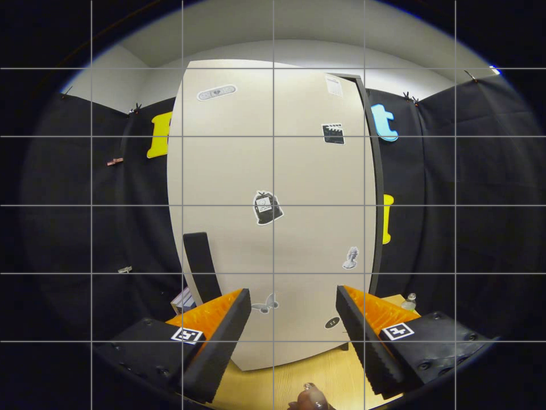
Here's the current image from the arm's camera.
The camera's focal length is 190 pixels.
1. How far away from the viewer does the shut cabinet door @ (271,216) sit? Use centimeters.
27.6 centimetres
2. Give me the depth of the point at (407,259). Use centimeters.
94.5 centimetres
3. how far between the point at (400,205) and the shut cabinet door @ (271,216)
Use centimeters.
98.0 centimetres
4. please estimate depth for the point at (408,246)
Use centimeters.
93.4 centimetres
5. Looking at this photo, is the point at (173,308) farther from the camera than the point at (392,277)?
Nope
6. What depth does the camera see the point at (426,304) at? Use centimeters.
74.9 centimetres
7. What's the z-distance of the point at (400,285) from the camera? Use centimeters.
96.8 centimetres
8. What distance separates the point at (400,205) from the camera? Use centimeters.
91.3 centimetres
